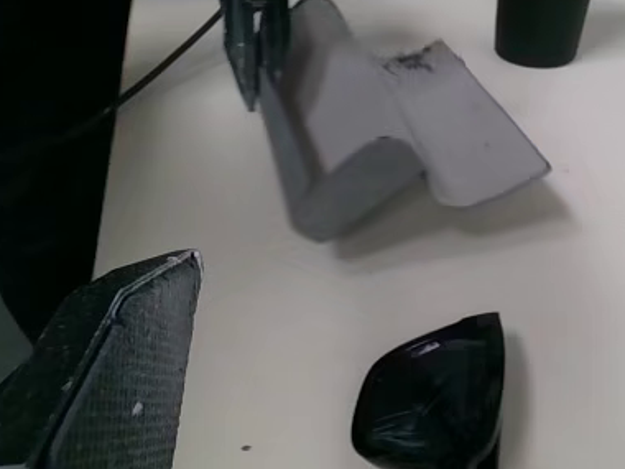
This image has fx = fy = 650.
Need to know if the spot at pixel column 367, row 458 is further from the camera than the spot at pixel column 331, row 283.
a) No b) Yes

a)

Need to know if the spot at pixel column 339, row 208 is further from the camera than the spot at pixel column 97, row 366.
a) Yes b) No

a)

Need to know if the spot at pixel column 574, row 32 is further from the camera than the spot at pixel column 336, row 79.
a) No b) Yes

b)

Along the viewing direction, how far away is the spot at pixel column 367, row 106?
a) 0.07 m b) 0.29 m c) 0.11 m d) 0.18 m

b)

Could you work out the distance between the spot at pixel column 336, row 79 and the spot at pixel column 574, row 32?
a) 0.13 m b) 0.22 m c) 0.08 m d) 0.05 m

b)

